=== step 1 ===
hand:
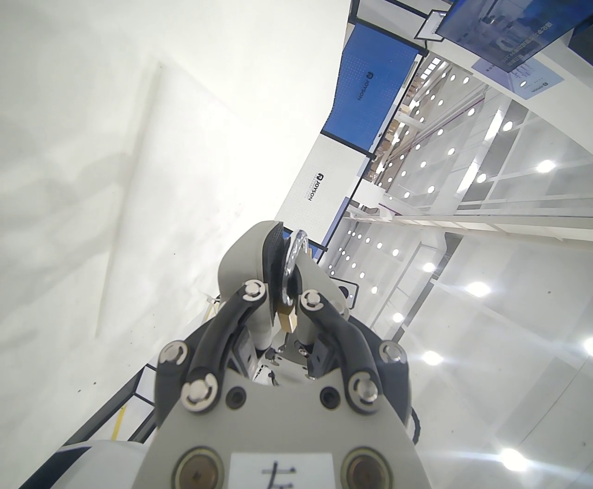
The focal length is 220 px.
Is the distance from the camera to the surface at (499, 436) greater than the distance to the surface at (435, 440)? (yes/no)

no

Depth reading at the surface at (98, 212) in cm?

10.9 cm, roughly.

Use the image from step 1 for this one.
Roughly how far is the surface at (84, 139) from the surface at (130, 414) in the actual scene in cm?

About 333.3 cm.

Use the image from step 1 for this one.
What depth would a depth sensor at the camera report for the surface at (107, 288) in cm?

It's about 14.5 cm away.

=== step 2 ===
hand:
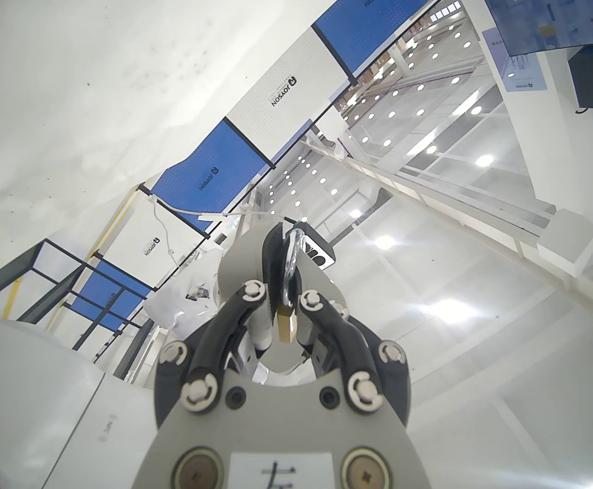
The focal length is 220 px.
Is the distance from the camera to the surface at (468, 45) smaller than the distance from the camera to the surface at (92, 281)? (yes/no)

no

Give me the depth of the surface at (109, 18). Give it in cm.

That's 9.8 cm.

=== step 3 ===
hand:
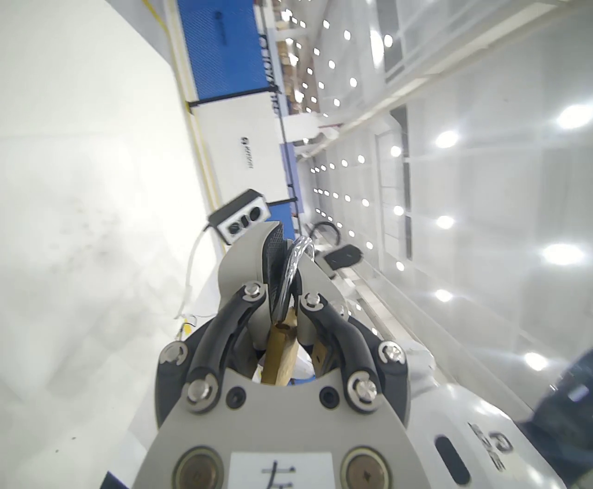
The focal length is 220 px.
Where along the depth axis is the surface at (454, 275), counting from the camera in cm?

Looks like 722.9 cm.

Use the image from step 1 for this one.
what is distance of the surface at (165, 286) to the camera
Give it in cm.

Looks like 22.5 cm.

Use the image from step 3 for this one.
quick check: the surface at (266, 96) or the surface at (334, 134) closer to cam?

That would be the surface at (266, 96).

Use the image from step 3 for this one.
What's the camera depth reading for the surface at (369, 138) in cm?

The camera is 1004.0 cm from the surface at (369, 138).

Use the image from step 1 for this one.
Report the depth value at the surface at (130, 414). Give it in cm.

Depth: 227.2 cm.

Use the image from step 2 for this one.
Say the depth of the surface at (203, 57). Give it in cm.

20.3 cm from the camera.

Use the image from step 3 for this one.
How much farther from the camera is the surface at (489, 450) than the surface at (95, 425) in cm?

It's 7.0 cm deeper.

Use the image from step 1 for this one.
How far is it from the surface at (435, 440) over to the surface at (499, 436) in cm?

About 178.8 cm, straight-line.

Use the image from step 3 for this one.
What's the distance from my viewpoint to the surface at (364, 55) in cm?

Roughly 809.9 cm.

